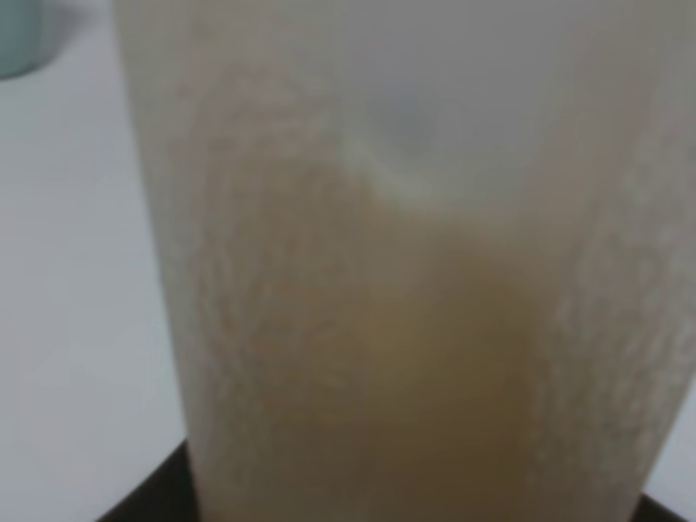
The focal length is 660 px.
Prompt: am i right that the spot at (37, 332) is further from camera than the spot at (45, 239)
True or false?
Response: false

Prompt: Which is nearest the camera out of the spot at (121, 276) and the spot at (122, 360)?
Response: the spot at (122, 360)

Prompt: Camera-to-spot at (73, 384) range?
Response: 0.138 m

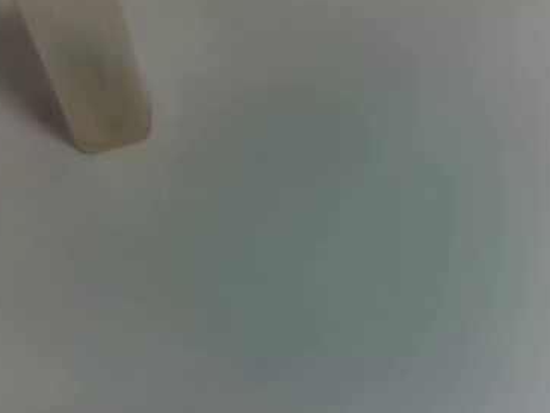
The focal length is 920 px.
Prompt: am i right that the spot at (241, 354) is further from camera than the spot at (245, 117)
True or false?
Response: false

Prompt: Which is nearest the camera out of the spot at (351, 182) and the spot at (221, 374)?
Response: the spot at (221, 374)

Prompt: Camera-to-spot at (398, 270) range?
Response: 0.418 m

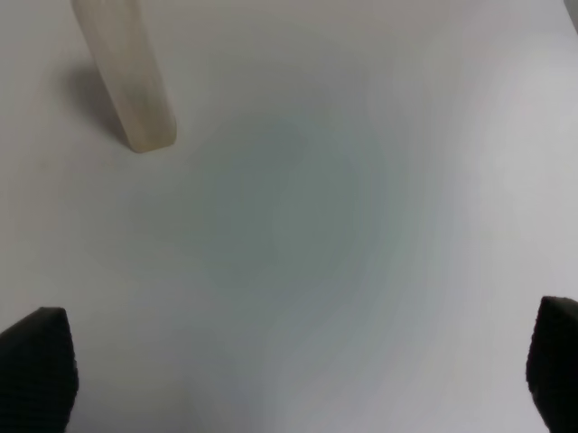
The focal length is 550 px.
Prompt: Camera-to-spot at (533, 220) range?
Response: 0.426 m

